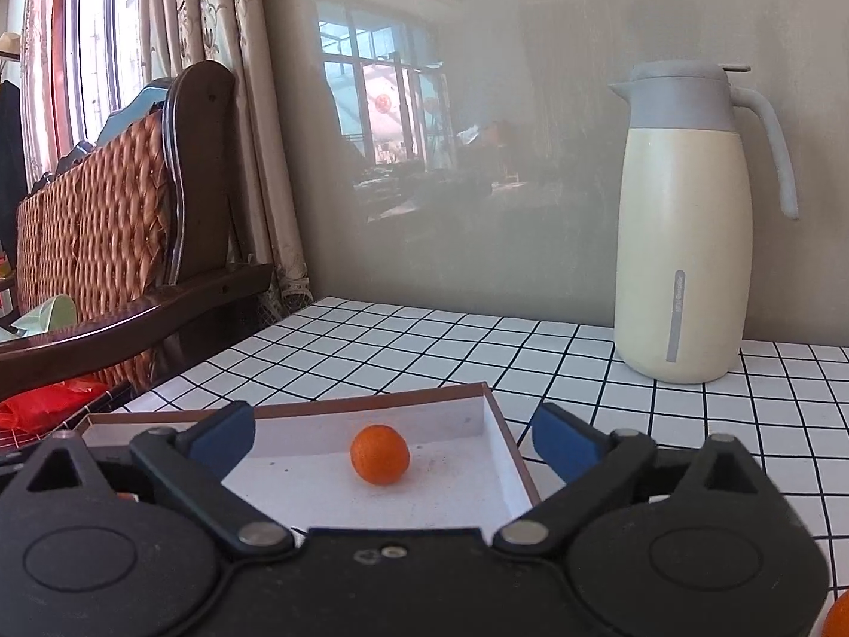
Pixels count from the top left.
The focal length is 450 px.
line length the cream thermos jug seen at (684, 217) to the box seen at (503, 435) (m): 0.219
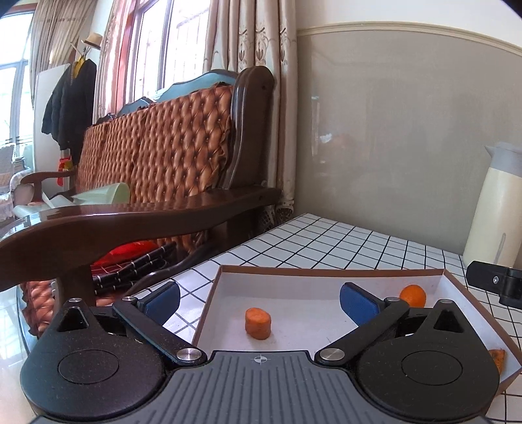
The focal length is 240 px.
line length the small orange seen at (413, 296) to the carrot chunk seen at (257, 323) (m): 0.193
